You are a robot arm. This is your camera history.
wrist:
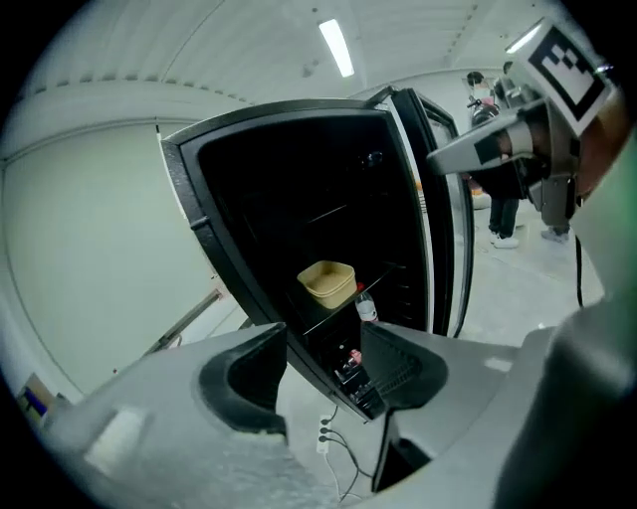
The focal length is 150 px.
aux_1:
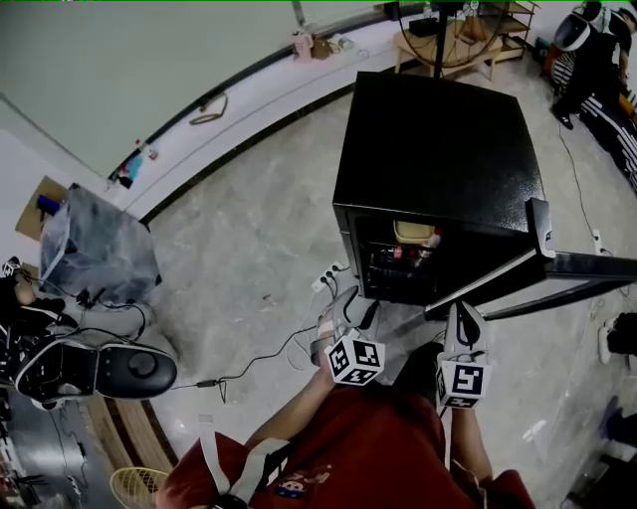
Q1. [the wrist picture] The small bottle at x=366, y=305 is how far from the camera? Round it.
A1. 0.49 meters

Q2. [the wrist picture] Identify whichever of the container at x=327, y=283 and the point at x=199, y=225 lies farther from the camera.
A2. The container at x=327, y=283

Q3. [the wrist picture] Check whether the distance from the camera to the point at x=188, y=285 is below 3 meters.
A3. Yes

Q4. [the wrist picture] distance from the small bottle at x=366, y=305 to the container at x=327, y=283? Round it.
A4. 0.18 meters

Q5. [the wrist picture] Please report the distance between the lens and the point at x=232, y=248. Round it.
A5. 0.15 meters

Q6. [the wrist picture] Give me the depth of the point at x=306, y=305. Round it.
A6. 0.40 meters

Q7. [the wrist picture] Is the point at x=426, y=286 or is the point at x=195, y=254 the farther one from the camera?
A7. The point at x=195, y=254

